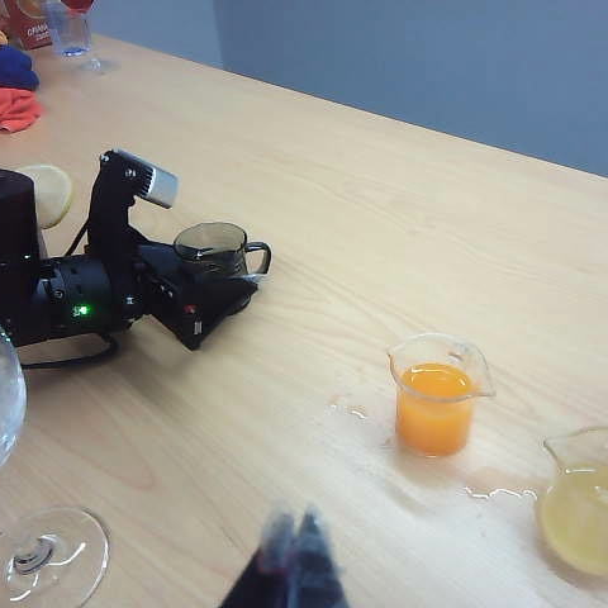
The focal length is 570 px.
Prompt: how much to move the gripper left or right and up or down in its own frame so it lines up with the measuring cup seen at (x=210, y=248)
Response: Left 10.9 cm, down 12.0 cm

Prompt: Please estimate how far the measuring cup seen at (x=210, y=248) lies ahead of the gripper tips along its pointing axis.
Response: 34.4 cm

